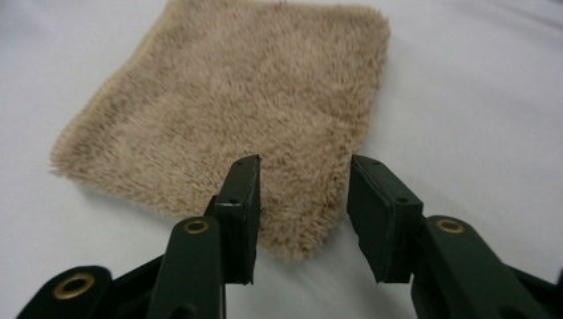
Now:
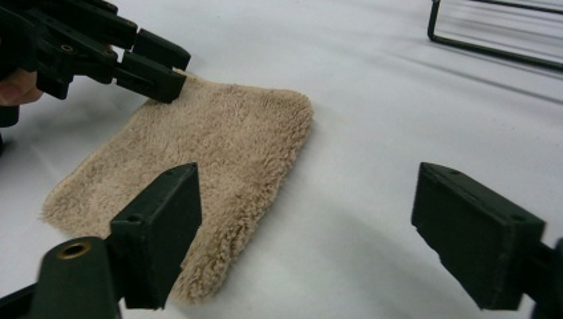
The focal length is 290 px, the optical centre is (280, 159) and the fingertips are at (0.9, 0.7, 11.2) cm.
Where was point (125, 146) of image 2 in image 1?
[150, 77]
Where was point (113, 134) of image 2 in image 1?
[127, 62]
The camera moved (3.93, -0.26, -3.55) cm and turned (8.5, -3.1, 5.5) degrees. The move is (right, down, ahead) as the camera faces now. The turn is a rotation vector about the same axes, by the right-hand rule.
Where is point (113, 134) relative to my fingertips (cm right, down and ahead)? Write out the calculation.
Match in image 1: (127, 62)
Lens distortion: small
Corrected for the turn = (127, 62) rotated by (-8.5, 3.1, -5.5) degrees = (145, 123)
Disparity in x = 145 − 113 = 32 px
Pixels from centre = 145 − 280 = -135 px
Depth = (focal length × move right − pixels from centre × move ahead) ÷ disparity = (290 × 3.93 − (-135) × (-3.55)) ÷ 32 = (1139.7 − 479.25) ÷ 32 = 660.45 ÷ 32 = 20.6 cm
Right of the camera ≈ -12.0 cm
Down from the camera ≈ -1.7 cm
From the fingertips = (right, down, depth) − fingertips = (-12.0, -1.7, 20.6) − (0.9, 0.7, 11.2) = (-12.9, -2.4, 9.4) cm
Between the fingers? no
